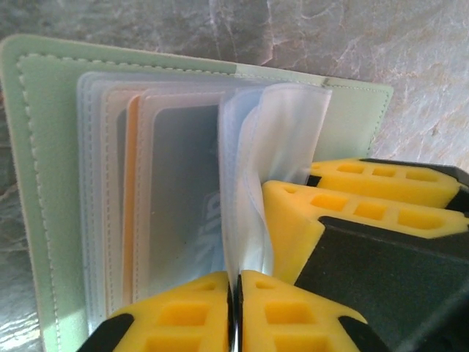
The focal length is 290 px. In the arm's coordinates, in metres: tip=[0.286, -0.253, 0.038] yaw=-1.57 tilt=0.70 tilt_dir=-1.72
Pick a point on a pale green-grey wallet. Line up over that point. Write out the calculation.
Pale green-grey wallet: pixel (41, 69)
Spot straight below the gripper: (202, 251)
Gap right in the picture ≈ -0.029 m
Gap up in the picture ≈ 0.067 m
Picture right, in the arm's axes = (cos(yaw), sin(yaw)) = (cos(-1.57), sin(-1.57)) = (0.001, -1.000)
Picture up, in the arm's axes = (-sin(yaw), cos(yaw)) = (1.000, 0.001)
Move = gap right × picture right + gap up × picture up = -0.029 × (0.001, -1.000) + 0.067 × (1.000, 0.001) = (0.067, 0.029) m
New position = tip + move = (0.286, -0.253) + (0.067, 0.029) = (0.353, -0.224) m
Length of the move = √(0.067² + 0.029²) = 0.073 m
Lined up already (within 0.02 m)? 0.073 ≥ 0.02, so no
